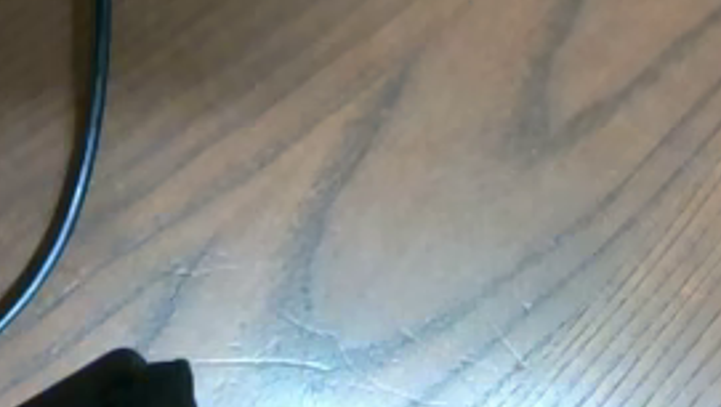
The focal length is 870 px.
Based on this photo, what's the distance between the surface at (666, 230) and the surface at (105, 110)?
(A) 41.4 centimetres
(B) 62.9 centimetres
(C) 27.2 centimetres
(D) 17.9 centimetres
D
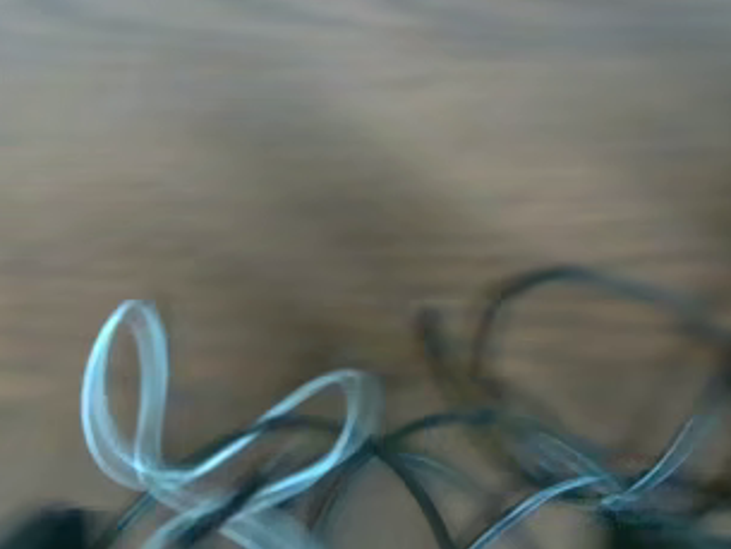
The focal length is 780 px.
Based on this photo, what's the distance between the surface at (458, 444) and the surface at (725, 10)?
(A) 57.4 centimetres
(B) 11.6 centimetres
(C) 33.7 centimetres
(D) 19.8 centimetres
C
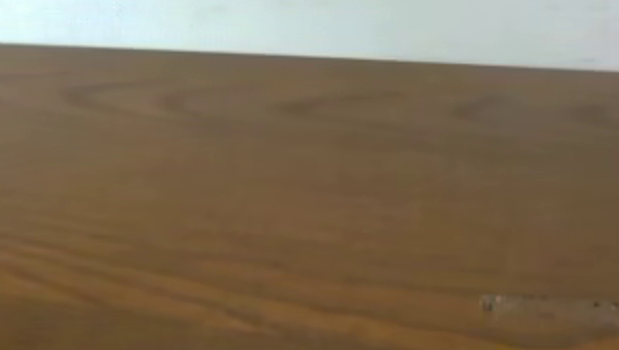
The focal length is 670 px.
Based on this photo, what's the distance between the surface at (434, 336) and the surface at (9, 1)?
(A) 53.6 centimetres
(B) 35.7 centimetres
A
